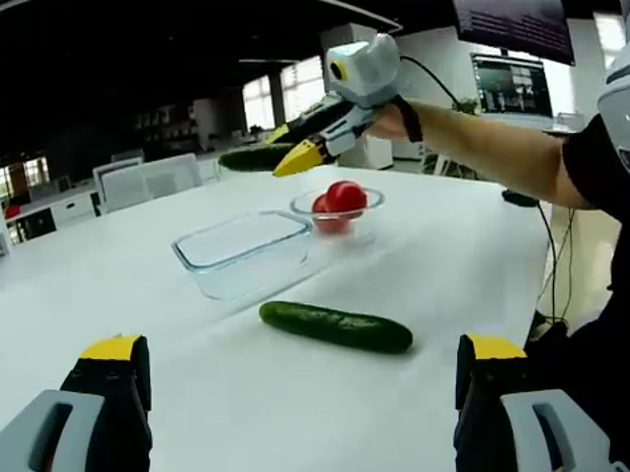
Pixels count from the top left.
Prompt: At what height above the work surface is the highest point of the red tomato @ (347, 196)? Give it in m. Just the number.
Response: 0.100

